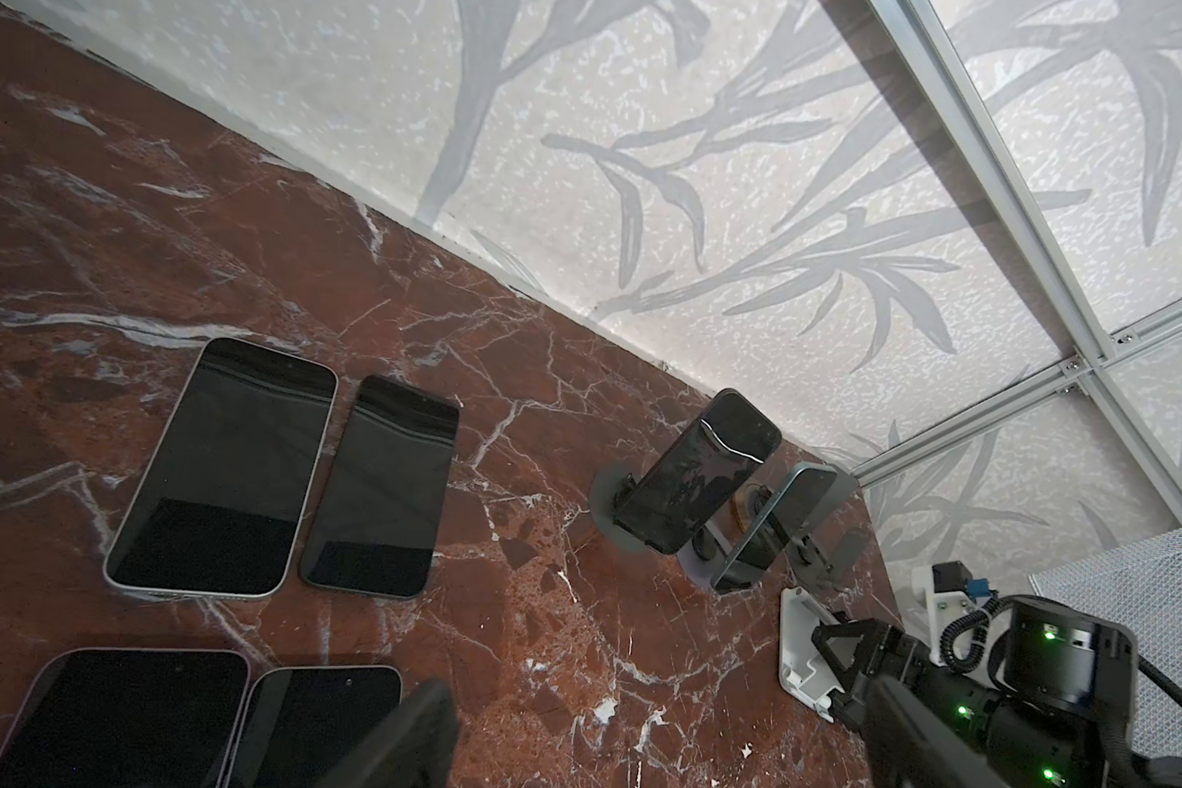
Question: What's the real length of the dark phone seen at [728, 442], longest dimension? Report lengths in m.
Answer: 0.145 m

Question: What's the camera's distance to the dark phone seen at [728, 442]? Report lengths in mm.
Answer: 398 mm

